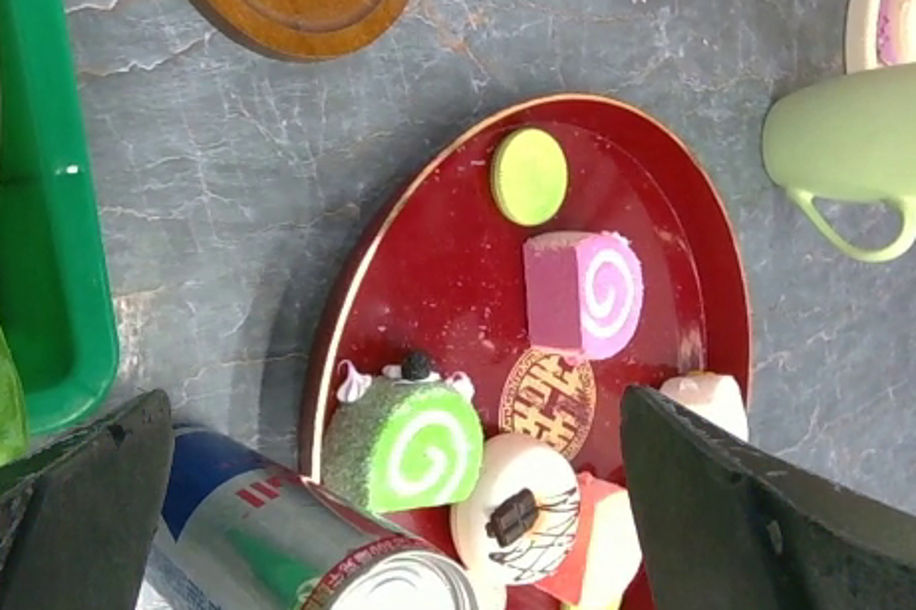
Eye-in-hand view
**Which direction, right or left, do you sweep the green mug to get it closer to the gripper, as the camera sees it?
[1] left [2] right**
[1] left

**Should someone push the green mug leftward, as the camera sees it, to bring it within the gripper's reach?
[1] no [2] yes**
[2] yes

